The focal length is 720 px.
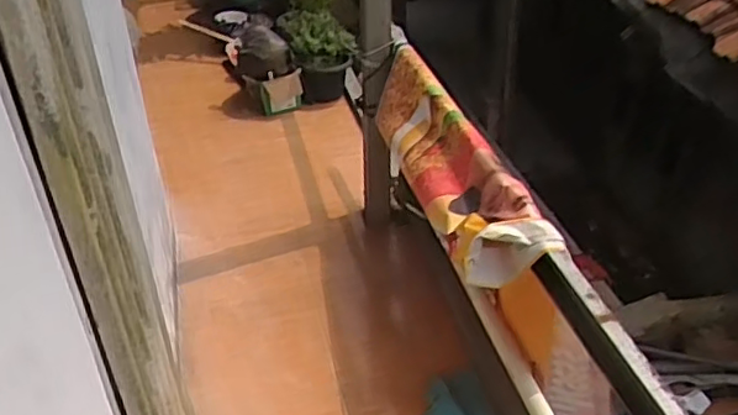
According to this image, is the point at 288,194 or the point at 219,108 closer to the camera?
the point at 288,194

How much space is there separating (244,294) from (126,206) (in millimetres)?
924

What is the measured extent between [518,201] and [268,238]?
1012mm

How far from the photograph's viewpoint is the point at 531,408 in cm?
150.9

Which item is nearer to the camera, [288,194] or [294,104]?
[288,194]

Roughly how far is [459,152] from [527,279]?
0.322m

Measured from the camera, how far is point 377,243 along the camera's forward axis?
7.793 ft

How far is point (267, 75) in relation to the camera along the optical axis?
9.203ft

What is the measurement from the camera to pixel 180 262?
2.203m

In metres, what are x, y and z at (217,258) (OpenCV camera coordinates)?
(-0.457, 0.155, 2.183)

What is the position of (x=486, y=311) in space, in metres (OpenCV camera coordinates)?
(0.278, 0.246, 1.701)

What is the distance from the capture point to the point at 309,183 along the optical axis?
8.391 ft

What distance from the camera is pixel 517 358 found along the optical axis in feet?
5.288

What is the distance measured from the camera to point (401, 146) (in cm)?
177.3

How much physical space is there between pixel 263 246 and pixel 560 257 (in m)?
1.122

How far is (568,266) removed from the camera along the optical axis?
4.037 ft

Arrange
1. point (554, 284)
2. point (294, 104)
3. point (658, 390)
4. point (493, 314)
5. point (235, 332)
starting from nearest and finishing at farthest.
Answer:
point (658, 390)
point (554, 284)
point (493, 314)
point (235, 332)
point (294, 104)

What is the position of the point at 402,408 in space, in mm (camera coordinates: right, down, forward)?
(85, 504, 1815)

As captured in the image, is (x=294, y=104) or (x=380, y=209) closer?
(x=380, y=209)

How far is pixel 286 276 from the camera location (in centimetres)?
213.7

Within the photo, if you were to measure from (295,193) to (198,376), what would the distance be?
782 mm

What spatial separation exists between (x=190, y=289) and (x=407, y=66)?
95.1 cm

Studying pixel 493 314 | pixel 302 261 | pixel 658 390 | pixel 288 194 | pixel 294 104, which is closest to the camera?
pixel 658 390
